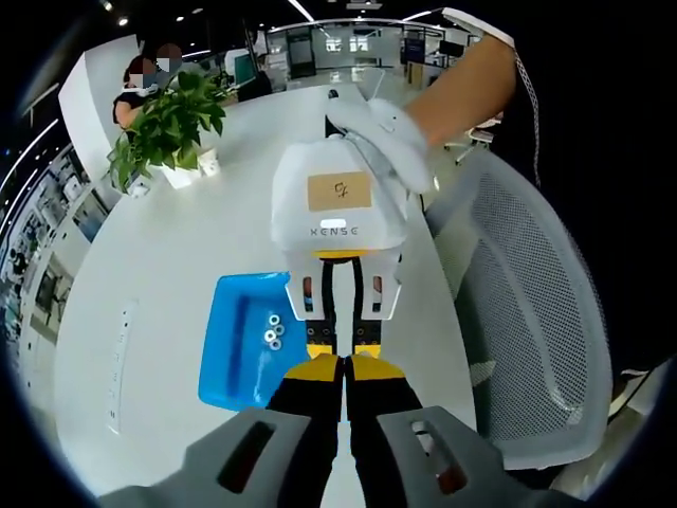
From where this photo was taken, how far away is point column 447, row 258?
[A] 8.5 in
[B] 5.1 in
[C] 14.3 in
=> [C] 14.3 in
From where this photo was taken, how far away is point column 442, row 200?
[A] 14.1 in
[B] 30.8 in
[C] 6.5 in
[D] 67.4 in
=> [A] 14.1 in
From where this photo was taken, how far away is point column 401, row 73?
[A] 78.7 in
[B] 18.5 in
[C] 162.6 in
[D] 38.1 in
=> [C] 162.6 in
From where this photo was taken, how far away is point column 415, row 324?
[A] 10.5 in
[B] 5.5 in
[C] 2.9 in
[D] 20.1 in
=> [A] 10.5 in
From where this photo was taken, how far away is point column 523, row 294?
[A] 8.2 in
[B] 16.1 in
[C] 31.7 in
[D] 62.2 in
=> [A] 8.2 in
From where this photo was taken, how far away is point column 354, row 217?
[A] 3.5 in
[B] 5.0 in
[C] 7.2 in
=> [A] 3.5 in
